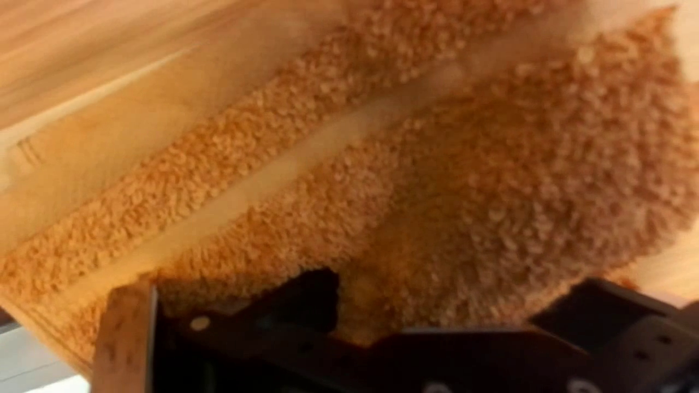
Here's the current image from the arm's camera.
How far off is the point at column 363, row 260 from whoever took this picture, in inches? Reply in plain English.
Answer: Looks like 4.9 inches.
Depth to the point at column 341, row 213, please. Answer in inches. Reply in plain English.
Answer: I'd estimate 4.6 inches.
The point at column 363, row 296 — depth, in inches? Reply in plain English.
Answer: The camera is 4.9 inches from the point at column 363, row 296.
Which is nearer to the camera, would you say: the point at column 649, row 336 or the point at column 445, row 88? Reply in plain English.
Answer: The point at column 649, row 336, I think.
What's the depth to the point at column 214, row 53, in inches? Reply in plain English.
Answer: 4.1 inches, roughly.
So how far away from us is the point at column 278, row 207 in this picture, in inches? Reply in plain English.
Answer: Close to 4.6 inches.
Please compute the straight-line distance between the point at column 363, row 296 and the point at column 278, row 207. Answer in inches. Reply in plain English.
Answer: Around 1.5 inches.
